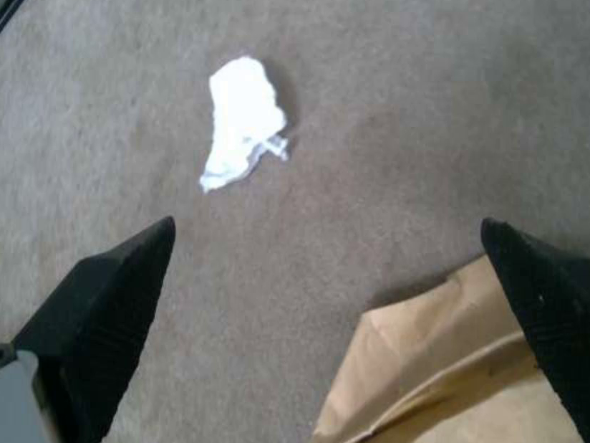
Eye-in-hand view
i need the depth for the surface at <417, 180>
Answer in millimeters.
250 millimeters.
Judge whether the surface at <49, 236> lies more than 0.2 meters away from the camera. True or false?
True.
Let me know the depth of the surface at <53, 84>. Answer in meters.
0.440 meters.
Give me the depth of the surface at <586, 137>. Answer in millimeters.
214 millimeters.
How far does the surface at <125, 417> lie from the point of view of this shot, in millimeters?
322 millimeters.
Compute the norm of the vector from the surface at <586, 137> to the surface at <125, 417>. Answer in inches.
15.6 inches.
